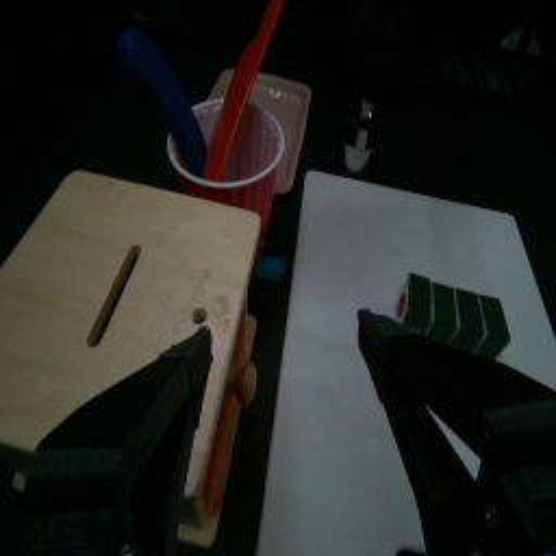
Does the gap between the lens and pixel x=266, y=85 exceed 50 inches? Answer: No.
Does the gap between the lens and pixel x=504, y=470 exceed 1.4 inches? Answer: Yes.
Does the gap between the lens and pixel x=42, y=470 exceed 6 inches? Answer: No.
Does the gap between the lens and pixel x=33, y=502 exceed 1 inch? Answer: Yes.
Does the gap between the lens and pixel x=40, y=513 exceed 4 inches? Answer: No.
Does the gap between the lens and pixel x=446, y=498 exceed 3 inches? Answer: Yes.
